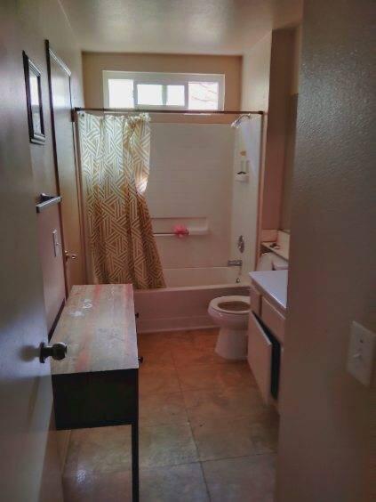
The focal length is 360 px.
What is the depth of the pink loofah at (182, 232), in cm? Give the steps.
Edge pixels: (173, 231), (189, 231)
True span: about 16.9 cm
Apparent span = 189 - 173 = 16 px
Depth = focal length * true span / apparent span = 360 * 16.9 / 16 = 380.2 cm
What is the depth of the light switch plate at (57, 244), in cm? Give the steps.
Edge pixels: (55, 229), (57, 256)
True span: about 14.9 cm
Apparent span = sqrt((57 - 55)^2 + (256 - 229)^2) = 27 px
Depth = focal length * true span / apparent span = 360 * 14.9 / 27 = 198.7 cm
